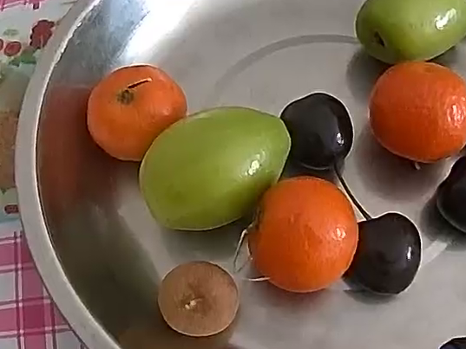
- Moving the round metal bowl at [241, 5] toward the tangerine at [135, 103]: up or down, as seen in the picture?
= down
- From the camera's view, to reach the round metal bowl at [241, 5], which way must the orange at [420, 103] travel horizontally?
= left
- Relative to the tangerine, is the round metal bowl at [241, 5] on the left or the right in the image?
= right
- Toward the orange at [420, 103], how far does the green fruit at [207, 165] need to go in each camera direction: left/right, up/down, forward/back? (in mm) Positive means left and down and forward.
= [-74, -22, 3]
- Quick one: the green fruit at [207, 165] wider than 100 millimeters? (yes/no)
= No.
